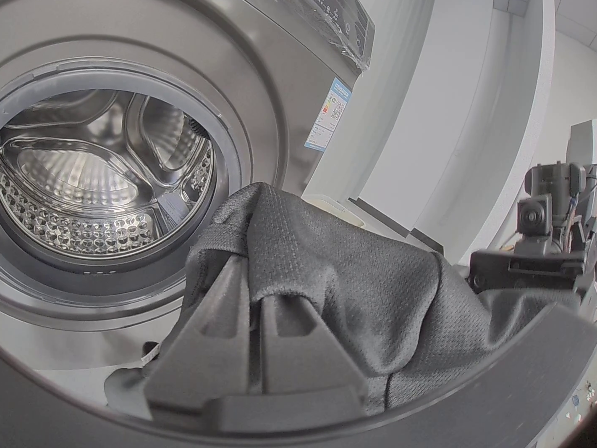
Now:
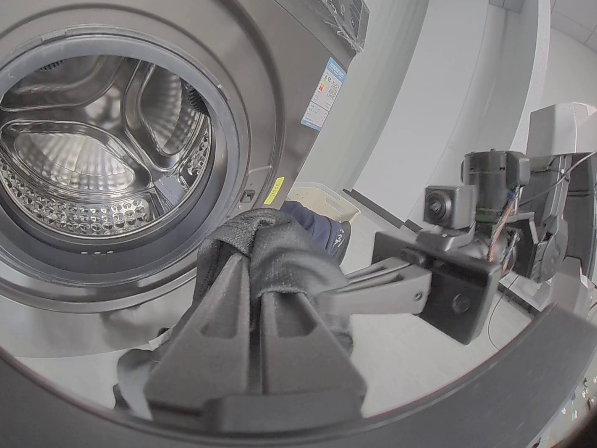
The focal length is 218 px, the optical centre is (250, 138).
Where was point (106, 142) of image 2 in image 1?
[108, 159]
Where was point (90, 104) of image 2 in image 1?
[93, 122]
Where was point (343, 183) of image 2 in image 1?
[348, 193]
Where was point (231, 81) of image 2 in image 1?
[232, 108]
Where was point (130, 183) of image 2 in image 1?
[133, 198]
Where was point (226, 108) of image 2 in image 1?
[227, 136]
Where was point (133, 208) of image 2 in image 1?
[136, 223]
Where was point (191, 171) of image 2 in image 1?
[194, 186]
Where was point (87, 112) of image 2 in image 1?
[89, 129]
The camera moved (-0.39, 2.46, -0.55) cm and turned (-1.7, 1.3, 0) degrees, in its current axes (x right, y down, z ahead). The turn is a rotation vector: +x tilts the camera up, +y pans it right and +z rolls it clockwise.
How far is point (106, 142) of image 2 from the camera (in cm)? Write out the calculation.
In image 1: (108, 159)
Lens distortion: too large to triangulate
Depth by eye ≈ 44.7 cm
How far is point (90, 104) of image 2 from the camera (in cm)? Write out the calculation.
In image 1: (93, 122)
Lens distortion: too large to triangulate
Depth by eye ≈ 39.4 cm
